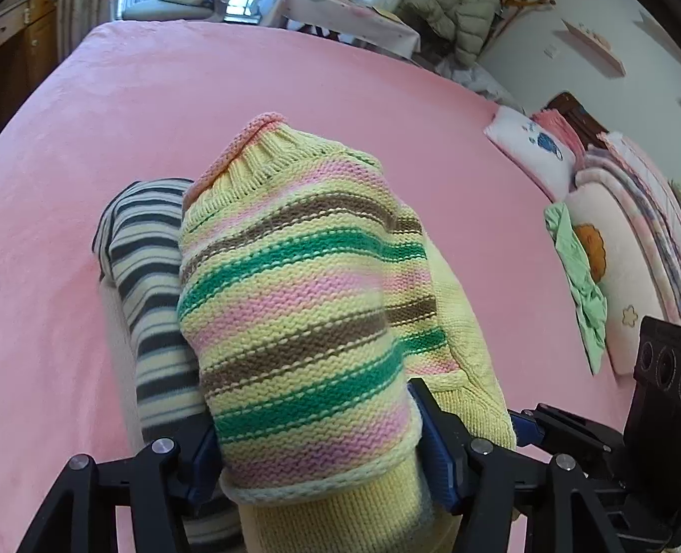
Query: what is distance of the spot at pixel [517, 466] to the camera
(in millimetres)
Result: 68 mm.
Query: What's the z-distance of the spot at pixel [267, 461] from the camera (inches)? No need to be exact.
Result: 3 in.
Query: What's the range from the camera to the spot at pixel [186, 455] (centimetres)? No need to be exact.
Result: 7 cm.
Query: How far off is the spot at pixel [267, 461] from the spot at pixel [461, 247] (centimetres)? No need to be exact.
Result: 53 cm.
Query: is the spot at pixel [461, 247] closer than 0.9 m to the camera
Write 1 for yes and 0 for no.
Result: 1
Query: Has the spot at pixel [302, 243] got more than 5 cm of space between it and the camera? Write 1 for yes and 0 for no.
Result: 1
